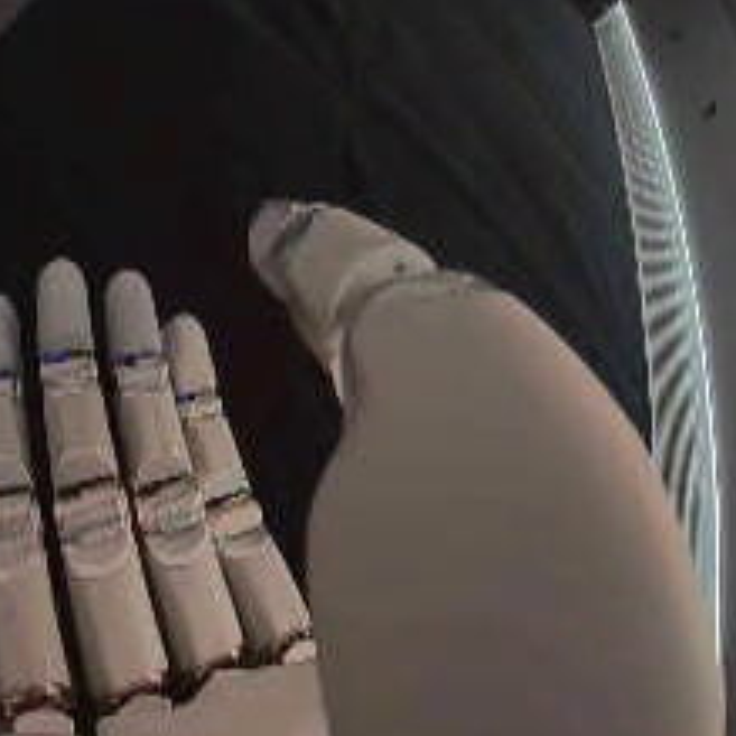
Input: How much is the distance from the surface at [704, 199] to the surface at [650, 55]? Answer in meters. Answer in JSON.
Output: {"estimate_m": 0.89}
Input: Depth estimate for the surface at [707, 482], please. Answer in meters. Answer in JSON.
Output: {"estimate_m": 1.32}
Input: Depth estimate for the surface at [663, 166], please. Answer in meters. Answer in JSON.
Output: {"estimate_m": 1.78}
Input: Estimate the extra distance from the camera to the surface at [626, 109] compared with the surface at [667, 425]. Answer in meters. Answer in JSON.
Output: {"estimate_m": 0.53}
